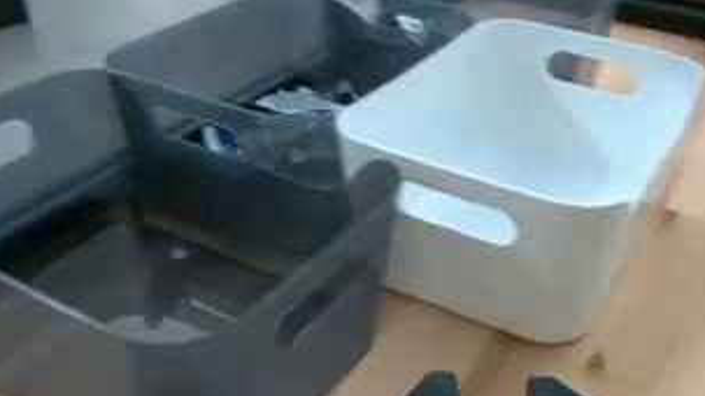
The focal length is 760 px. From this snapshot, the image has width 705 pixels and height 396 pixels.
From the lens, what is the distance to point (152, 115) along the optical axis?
1.353 feet

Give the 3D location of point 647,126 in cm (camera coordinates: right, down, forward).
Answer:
(18.3, -4.4, 45.6)

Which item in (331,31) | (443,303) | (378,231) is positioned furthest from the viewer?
(331,31)

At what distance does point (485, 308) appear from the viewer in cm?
35.6

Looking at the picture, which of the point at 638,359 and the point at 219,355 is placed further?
the point at 638,359

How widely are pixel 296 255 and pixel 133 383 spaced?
0.146 meters

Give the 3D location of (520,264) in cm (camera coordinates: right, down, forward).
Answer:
(7.5, 3.0, 33.2)

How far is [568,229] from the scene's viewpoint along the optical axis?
0.311 metres

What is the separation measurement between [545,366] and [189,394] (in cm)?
16.7

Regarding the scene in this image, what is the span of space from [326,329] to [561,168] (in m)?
0.248

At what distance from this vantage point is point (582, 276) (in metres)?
0.326

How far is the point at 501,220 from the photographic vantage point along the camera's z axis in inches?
13.35

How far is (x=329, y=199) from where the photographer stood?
0.364m

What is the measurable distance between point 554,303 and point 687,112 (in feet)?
0.455

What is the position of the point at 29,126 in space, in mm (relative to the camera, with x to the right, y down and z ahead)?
(-159, -34, 395)

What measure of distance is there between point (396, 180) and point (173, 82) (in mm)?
188

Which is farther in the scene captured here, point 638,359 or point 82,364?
point 638,359

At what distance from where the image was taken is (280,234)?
0.393 metres

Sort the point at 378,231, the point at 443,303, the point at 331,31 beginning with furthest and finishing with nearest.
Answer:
the point at 331,31
the point at 443,303
the point at 378,231

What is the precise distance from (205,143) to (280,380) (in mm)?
173

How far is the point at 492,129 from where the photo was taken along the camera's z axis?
1.652 feet

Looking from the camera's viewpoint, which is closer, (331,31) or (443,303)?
(443,303)

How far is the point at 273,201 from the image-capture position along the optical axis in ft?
1.266
